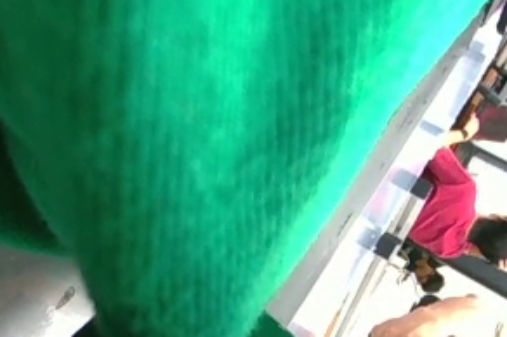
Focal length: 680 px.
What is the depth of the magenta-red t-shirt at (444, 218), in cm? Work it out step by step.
Physical size: about 38.0 cm
Edges: (436, 254), (458, 159)
Size in the image = sqrt((458 - 436)^2 + (254 - 159)^2) = 98 px
Depth = focal length * physical size / size in the image = 680 * 38.0 / 98 = 263.7 cm
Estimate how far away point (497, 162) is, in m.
3.569
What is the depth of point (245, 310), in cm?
7.3
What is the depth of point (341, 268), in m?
0.614
